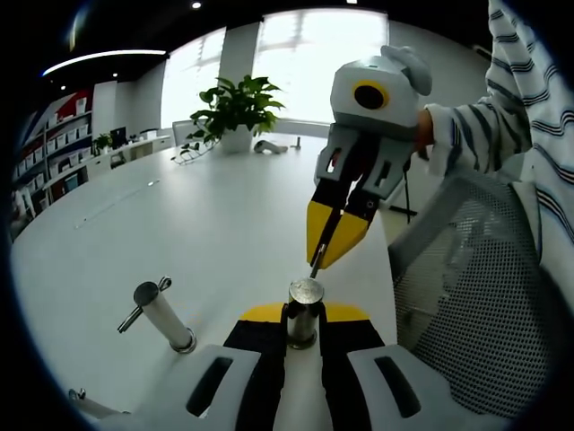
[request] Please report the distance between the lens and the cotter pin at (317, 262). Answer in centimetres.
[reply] The cotter pin at (317, 262) sits about 13.9 cm away.
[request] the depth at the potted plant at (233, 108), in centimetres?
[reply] Around 65.3 cm.
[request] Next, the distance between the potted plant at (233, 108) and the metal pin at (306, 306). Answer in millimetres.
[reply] Around 804 mm.
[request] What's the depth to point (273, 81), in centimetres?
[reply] Close to 202.5 cm.
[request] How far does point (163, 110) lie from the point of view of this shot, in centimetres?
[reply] About 272.1 cm.
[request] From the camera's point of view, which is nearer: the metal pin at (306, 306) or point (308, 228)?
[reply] The metal pin at (306, 306).
